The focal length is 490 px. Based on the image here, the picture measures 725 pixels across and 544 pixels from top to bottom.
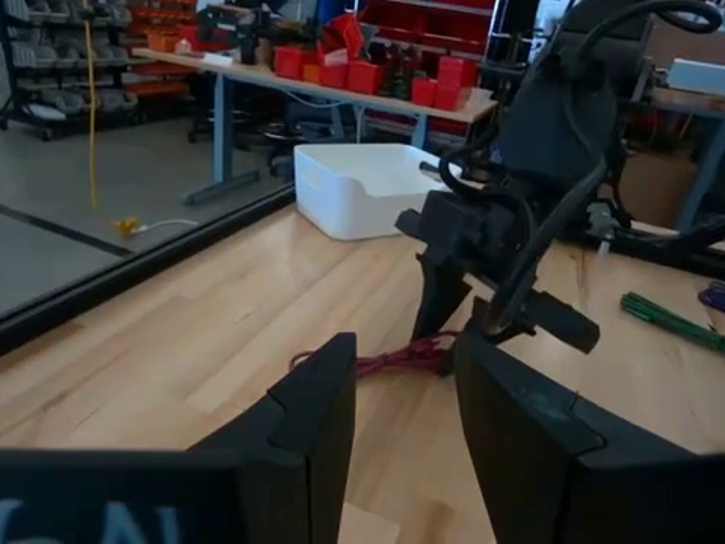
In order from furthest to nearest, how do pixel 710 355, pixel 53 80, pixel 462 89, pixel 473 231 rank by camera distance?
pixel 53 80
pixel 462 89
pixel 710 355
pixel 473 231

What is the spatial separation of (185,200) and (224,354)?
9.344ft

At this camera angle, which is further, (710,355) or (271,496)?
(710,355)

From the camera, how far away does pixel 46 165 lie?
3215 mm

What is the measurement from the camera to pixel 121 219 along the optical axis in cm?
266.3

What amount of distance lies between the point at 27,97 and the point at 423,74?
3082 millimetres

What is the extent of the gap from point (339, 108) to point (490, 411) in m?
3.742

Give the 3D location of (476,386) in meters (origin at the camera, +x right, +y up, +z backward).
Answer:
(0.021, -0.021, -0.091)

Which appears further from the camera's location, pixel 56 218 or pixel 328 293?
pixel 56 218

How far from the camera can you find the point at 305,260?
1.777 ft

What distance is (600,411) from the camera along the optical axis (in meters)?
0.069

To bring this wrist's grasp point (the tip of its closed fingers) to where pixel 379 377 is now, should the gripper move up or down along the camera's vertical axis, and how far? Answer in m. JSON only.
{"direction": "down", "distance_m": 0.061}

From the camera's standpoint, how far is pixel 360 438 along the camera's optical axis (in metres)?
0.318

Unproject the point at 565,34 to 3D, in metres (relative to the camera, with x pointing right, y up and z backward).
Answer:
(0.125, 0.146, -0.298)

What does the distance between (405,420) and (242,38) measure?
2884 mm

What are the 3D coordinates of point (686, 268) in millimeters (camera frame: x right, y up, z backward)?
(451, 5, -667)

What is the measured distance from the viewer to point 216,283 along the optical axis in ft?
1.544

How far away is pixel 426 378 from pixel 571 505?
0.328 metres

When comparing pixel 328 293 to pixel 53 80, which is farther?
pixel 53 80

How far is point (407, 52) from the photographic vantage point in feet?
7.748

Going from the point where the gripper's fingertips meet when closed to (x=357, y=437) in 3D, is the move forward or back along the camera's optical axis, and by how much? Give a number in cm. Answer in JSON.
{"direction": "forward", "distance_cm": 21.0}

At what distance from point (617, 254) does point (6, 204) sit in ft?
9.890

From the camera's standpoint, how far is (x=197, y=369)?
1.172 ft

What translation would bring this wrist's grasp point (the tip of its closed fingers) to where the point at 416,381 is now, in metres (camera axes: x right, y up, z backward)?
(0.030, -0.065, -0.268)

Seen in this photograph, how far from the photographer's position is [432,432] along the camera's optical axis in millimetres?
331

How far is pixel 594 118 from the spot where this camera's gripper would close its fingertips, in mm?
230

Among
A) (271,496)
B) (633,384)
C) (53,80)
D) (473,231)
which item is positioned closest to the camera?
(271,496)
